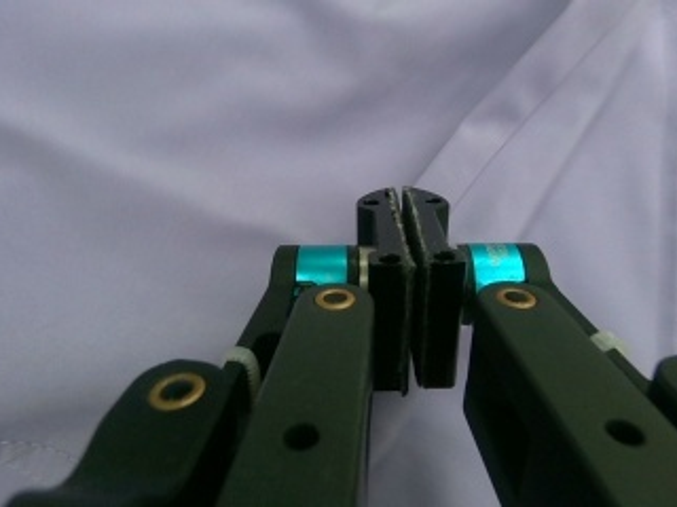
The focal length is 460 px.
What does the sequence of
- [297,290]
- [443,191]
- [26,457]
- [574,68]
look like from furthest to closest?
[574,68] > [443,191] > [26,457] > [297,290]

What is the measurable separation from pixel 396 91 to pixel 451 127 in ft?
0.078

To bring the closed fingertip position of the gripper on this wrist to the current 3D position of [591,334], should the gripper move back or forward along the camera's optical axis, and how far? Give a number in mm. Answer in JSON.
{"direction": "back", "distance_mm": 41}

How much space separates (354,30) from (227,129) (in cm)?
6.5

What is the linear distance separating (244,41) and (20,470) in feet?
0.478

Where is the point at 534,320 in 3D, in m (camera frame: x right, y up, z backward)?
(0.030, -0.010, -0.068)

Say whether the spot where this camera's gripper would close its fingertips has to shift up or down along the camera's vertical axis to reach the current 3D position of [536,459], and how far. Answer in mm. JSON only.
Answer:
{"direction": "down", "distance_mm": 20}

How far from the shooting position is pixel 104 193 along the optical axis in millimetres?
139

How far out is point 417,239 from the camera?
9.2 cm

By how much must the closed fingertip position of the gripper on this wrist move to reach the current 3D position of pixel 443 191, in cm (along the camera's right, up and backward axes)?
(1.7, 2.5, -2.3)

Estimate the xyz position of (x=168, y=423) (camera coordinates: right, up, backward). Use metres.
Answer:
(-0.019, -0.020, -0.054)

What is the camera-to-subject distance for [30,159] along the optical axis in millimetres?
144

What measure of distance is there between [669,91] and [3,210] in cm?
22.5

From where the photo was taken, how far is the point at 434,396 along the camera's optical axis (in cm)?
10.5

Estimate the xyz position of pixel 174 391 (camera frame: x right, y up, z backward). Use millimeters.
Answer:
(-21, -18, -60)

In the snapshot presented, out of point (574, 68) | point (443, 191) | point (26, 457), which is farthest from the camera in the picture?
point (574, 68)

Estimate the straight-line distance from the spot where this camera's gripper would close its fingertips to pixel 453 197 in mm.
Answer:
38

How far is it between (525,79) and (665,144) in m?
0.052

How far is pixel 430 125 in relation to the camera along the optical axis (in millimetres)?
153

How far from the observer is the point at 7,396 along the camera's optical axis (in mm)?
115

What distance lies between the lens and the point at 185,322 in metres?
0.120

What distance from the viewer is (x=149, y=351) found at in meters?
0.118

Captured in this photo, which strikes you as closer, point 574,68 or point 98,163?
point 98,163

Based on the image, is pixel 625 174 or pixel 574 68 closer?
pixel 625 174

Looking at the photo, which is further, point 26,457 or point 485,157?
point 485,157

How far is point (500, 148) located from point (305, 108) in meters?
0.066

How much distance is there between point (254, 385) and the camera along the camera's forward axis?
0.068 m
